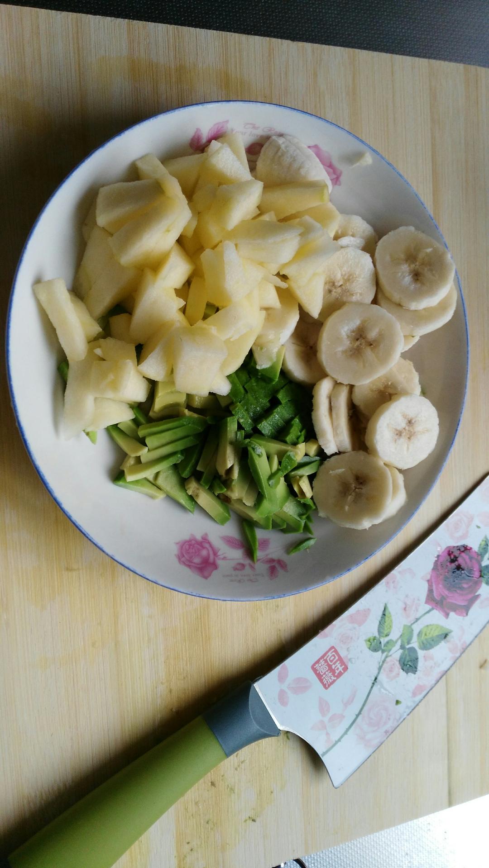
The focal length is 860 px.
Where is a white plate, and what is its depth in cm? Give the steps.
Pixel: (94, 466)
Endpoints: (184, 591), (240, 101)
Size in the image = sqrt((240 - 184)^2 + (591 - 101)^2) = 493 px
Real size ≈ 20.2 cm
Depth = focal length * real size / size in the image = 860 * 20.2 / 493 = 35.2 cm
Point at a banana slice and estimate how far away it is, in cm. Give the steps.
Pixel: (414, 268)
Endpoints: (386, 234), (438, 302)
Size in the image = sqrt((438 - 386)^2 + (302 - 234)^2) = 86 px
Real size ≈ 3.7 cm
Depth = focal length * real size / size in the image = 860 * 3.7 / 86 = 37.0 cm
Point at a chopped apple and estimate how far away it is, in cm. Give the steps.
Pixel: (78, 398)
Endpoints: (69, 439), (87, 353)
Size in the image = sqrt((87 - 69)^2 + (439 - 353)^2) = 88 px
Real size ≈ 3.4 cm
Depth = focal length * real size / size in the image = 860 * 3.4 / 88 = 33.2 cm
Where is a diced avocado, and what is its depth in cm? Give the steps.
Pixel: (172, 424)
Endpoints: (138, 429), (206, 419)
Size in the image = sqrt((206 - 138)^2 + (429 - 419)^2) = 69 px
Real size ≈ 2.8 cm
Depth = focal length * real size / size in the image = 860 * 2.8 / 69 = 34.9 cm
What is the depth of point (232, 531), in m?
0.372
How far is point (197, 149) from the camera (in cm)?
34.6
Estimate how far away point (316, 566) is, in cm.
36.8
